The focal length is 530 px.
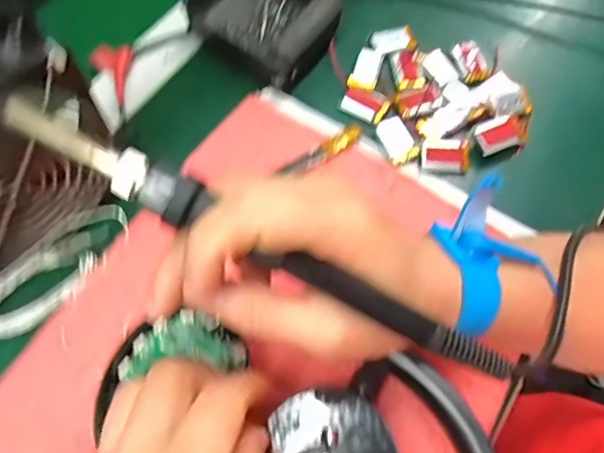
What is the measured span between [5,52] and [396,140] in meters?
0.229

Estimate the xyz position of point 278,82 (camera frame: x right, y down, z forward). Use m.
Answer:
(-0.016, -0.102, 0.376)

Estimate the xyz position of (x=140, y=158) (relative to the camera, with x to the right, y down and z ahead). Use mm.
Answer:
(-58, -24, 191)

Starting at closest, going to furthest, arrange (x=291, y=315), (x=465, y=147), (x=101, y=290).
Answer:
(x=291, y=315) < (x=101, y=290) < (x=465, y=147)

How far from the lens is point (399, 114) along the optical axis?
0.369 meters

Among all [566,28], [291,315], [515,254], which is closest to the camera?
[291,315]

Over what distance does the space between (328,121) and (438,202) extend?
0.093 m

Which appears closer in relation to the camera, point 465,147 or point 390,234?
point 390,234

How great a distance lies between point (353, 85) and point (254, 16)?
94 millimetres

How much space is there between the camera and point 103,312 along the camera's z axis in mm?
294

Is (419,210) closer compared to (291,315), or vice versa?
(291,315)

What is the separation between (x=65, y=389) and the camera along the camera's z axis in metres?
0.276

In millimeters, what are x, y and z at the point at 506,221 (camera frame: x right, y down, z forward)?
(131, -3, 339)

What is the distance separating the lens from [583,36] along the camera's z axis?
0.405 m

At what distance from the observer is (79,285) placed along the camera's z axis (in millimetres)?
303

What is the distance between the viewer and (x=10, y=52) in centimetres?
25.5

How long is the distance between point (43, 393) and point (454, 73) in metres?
0.330

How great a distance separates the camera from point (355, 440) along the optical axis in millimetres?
248

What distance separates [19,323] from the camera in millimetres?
297

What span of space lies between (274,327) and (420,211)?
0.159 meters

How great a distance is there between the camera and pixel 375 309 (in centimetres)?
19.5

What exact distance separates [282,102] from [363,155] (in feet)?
0.228

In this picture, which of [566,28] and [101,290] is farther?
[566,28]
